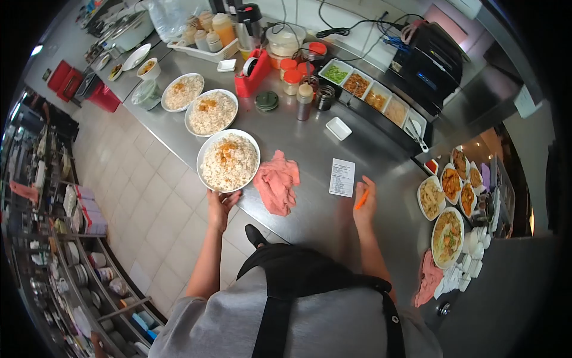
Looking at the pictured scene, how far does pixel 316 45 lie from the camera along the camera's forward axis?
0.522 m

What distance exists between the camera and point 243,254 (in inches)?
49.80

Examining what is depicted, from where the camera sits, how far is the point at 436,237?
48.6 cm

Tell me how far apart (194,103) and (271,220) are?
50.3 centimetres

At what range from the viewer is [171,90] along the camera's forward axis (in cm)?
57.7

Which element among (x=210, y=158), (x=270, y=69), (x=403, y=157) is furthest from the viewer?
(x=270, y=69)

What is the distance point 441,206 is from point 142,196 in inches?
83.11

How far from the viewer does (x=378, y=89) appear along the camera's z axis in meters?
0.592

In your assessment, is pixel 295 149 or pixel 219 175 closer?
pixel 219 175

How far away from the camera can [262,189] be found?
53.8 centimetres

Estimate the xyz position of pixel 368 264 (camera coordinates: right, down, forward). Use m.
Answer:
(0.218, 0.193, 0.387)

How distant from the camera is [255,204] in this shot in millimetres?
569

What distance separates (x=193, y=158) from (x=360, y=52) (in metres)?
0.778

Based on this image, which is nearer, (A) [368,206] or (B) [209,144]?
(A) [368,206]

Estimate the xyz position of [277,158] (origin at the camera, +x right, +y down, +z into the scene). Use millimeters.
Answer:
(-10, -88, 576)

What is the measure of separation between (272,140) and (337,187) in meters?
0.272

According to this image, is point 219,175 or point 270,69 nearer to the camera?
point 219,175

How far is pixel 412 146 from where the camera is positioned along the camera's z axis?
586 mm

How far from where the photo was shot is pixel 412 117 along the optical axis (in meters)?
0.548

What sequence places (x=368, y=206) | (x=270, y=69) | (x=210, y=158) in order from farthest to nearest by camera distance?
(x=270, y=69) → (x=210, y=158) → (x=368, y=206)

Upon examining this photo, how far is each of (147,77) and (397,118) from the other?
46.04 inches

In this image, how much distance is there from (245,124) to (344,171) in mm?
382

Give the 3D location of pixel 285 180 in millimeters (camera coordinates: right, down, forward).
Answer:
(16, -18, 550)
